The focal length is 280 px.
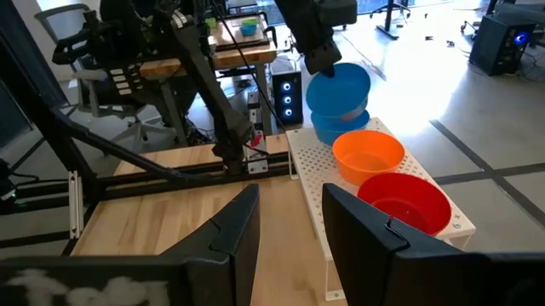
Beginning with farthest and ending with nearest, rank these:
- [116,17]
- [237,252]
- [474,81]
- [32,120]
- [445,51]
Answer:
[445,51] > [474,81] > [116,17] > [32,120] > [237,252]

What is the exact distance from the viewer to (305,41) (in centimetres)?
45.8

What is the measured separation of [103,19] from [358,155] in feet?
5.323

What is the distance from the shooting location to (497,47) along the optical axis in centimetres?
273.8

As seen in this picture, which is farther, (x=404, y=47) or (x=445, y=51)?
(x=404, y=47)

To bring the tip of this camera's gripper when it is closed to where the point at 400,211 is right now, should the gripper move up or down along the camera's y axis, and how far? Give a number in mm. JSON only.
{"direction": "down", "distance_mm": 73}

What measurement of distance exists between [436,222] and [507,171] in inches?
75.08

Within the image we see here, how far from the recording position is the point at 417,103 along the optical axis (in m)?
2.575

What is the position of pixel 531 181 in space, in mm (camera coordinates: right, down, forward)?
(1598, 189, 1680)

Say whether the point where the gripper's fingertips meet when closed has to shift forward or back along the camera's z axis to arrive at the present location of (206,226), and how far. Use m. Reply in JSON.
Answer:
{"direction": "back", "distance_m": 0.038}

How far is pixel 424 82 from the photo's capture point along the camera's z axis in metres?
2.917

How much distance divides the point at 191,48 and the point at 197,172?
1.086 ft

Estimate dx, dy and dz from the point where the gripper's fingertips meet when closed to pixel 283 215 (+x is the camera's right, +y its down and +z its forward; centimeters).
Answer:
(1.8, 12.4, 50.2)

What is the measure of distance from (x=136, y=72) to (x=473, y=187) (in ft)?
7.101

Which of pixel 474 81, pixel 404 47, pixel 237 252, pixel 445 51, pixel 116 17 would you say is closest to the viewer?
pixel 237 252

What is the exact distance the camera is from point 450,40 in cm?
373.4

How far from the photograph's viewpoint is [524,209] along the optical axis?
152.3cm

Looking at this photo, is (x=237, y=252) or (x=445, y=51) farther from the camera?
(x=445, y=51)

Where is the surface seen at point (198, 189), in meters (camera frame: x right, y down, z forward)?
(-0.184, 0.100, 0.705)

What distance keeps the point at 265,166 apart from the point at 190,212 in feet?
0.708

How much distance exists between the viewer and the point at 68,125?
57.8cm

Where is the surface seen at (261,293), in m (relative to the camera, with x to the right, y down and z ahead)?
(-0.016, 0.248, 0.479)

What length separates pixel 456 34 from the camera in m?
3.859

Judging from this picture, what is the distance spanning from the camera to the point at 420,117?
237.1 cm

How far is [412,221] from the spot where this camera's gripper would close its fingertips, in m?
0.361

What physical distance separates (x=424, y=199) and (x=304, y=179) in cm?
19.1

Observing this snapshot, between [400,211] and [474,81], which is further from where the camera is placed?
[474,81]
